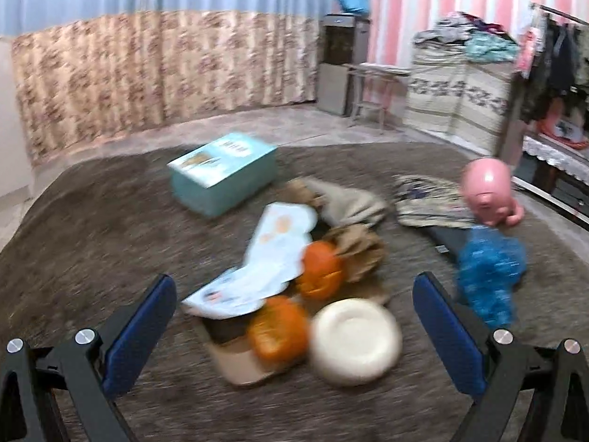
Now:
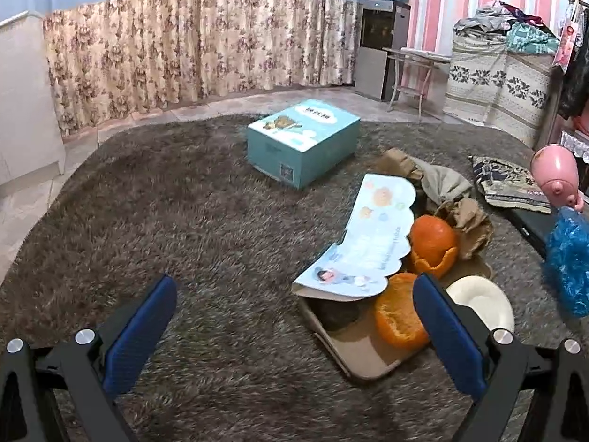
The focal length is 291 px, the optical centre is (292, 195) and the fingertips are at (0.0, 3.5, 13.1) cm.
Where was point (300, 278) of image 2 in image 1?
[189, 298]
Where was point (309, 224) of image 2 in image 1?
[217, 249]
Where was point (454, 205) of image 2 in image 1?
[341, 231]
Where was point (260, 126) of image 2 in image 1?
[181, 162]
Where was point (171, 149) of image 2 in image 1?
[112, 183]
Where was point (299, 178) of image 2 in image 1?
[212, 208]
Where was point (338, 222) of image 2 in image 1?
[243, 247]
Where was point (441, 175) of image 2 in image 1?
[350, 199]
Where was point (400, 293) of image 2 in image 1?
[274, 314]
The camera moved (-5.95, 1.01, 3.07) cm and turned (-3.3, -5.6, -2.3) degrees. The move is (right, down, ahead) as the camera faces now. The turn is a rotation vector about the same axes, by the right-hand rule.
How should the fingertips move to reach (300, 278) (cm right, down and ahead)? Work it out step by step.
Match in image 1: (189, 298)
Lens distortion: too large to triangulate
Estimated depth ≈ 16.7 cm
Right of the camera = (x - centre x) · depth / focal length = (300 - 292) · 16.7 / 291 = 0.5 cm
Down from the camera = (y - centre y) · depth / focal length = (278 - 195) · 16.7 / 291 = 4.8 cm
Offset = (right, down, depth) - fingertips = (0.5, 4.8, 16.7) - (0.0, 3.5, 13.1) = (0.5, 1.3, 3.6) cm
Is that point where the fingertips would close? no
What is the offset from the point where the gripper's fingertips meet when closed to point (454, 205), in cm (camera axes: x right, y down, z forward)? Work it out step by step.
Match in image 1: (341, 231)
Lens distortion: too large to triangulate
Estimated depth ≈ 19.7 cm
Right of the camera ≈ 12.3 cm
Down from the camera ≈ 0.7 cm
Offset = (right, down, depth) - fingertips = (12.3, 0.7, 19.7) - (0.0, 3.5, 13.1) = (12.3, -2.8, 6.6) cm
Is that point where the fingertips would close? no
